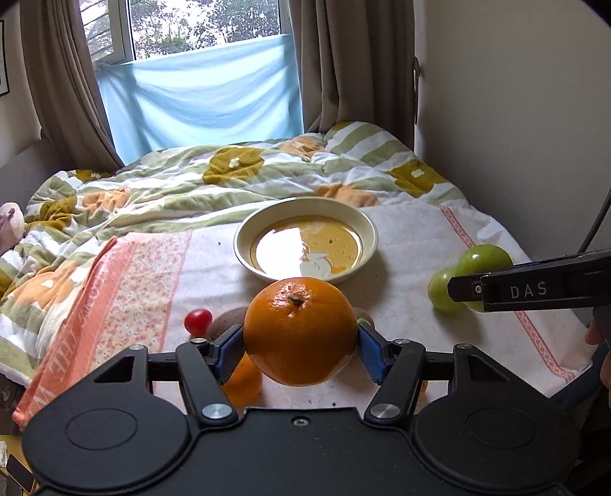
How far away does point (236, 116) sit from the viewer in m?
1.426

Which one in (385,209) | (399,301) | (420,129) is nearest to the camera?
(399,301)

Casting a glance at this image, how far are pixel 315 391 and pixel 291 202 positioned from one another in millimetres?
307

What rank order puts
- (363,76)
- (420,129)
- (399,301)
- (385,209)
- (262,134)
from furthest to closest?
1. (262,134)
2. (420,129)
3. (363,76)
4. (385,209)
5. (399,301)

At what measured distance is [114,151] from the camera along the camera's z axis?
1.312m

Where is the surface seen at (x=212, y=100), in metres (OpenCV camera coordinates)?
(-0.494, -0.917, 1.350)

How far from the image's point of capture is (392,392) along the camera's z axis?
0.070m

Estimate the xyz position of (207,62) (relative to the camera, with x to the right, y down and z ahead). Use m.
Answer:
(-0.509, -1.098, 1.199)

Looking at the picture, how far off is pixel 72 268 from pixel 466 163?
1556 mm

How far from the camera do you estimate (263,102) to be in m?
1.405

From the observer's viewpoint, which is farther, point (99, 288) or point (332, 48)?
point (332, 48)

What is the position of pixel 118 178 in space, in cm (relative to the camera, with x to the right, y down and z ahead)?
(-92.0, -43.6, 117.8)

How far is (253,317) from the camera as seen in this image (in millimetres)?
130

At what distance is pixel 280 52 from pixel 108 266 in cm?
141.6

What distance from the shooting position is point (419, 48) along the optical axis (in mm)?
1053

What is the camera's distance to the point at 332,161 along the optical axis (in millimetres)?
973

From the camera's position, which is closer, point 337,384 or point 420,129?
point 337,384

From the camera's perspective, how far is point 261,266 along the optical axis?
386 mm

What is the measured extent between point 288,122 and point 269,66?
35.3 centimetres

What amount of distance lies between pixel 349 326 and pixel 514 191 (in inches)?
39.67

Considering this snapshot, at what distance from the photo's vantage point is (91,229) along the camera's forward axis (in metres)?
0.868

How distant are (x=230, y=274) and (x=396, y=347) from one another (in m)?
0.318
